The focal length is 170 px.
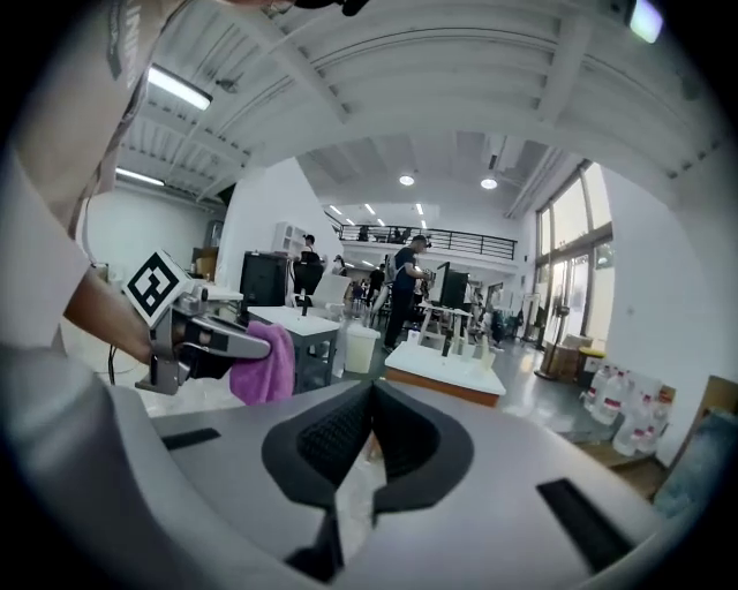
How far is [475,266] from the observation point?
5879mm

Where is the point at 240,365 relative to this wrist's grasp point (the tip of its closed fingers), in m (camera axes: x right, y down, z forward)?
(-0.164, 0.038, 0.076)

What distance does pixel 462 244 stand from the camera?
6228 mm

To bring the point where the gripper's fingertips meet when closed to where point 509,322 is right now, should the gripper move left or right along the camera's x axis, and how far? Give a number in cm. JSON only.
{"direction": "right", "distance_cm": 421.0}

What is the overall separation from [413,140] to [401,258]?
485.5cm

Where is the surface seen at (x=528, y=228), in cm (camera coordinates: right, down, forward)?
(522.3, -224.2, 449.4)

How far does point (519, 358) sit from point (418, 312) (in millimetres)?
2318

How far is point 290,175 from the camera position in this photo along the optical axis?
10.896 feet

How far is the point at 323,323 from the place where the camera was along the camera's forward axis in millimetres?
1371

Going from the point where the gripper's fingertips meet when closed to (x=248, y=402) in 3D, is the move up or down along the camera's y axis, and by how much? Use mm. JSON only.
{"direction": "down", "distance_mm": 86}

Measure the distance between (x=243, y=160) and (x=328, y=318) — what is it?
2905 millimetres

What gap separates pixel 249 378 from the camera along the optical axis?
0.600 feet

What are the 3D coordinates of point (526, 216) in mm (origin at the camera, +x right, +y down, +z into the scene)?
(5398, -2801, 4653)

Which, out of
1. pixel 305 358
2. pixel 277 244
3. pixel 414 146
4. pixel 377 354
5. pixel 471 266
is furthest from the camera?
pixel 471 266

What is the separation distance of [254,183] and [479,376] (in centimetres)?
343.0

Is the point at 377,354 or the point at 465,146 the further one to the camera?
the point at 465,146

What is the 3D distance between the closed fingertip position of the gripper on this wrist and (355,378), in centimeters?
156.8

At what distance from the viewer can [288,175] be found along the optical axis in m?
3.291

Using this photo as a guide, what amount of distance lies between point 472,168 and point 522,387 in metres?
6.364

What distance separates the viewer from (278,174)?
3.020 meters

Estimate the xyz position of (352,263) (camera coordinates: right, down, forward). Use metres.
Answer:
(-0.919, -1.382, 7.423)

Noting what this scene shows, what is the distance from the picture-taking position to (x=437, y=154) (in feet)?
15.200

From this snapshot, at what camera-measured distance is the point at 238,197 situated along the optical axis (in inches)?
76.95

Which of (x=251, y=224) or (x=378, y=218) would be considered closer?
(x=251, y=224)

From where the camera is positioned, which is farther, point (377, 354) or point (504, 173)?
point (504, 173)

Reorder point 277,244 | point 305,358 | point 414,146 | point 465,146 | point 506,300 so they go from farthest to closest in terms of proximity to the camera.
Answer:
point 506,300 > point 414,146 > point 465,146 > point 277,244 > point 305,358

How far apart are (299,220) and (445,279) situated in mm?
3837
